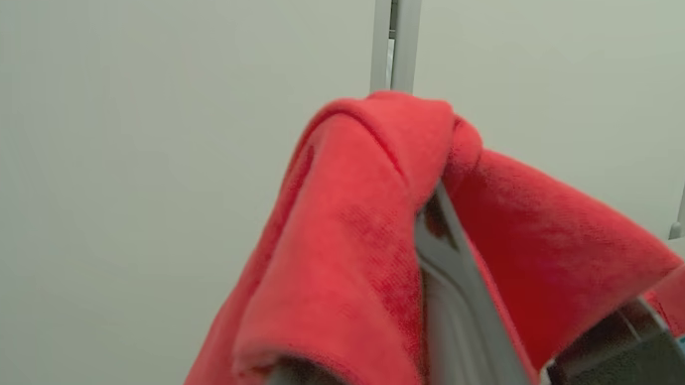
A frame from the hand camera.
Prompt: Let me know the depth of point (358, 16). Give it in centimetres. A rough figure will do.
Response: about 75 centimetres

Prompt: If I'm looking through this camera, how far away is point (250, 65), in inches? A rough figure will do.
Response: about 28 inches

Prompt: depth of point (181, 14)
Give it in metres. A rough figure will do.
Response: about 0.65 metres

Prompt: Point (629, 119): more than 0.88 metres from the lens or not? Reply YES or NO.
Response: YES

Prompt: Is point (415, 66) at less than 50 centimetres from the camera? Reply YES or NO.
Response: NO

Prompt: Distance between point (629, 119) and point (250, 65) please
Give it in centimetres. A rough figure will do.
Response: about 92 centimetres

